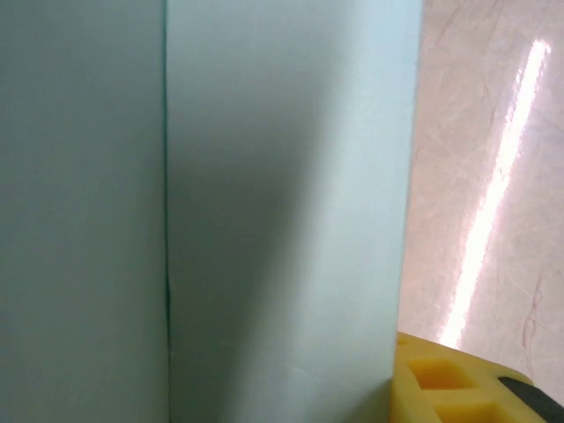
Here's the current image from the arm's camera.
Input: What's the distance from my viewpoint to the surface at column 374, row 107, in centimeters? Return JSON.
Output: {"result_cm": 5.3}
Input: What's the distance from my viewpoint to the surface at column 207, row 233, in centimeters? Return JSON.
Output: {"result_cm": 5.1}
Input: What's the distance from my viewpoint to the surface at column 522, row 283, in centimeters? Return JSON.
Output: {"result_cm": 15.0}
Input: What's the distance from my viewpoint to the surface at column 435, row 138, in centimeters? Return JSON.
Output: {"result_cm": 15.1}
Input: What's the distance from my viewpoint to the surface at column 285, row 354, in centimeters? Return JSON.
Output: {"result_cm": 5.5}
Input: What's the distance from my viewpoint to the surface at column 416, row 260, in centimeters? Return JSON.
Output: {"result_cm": 15.6}
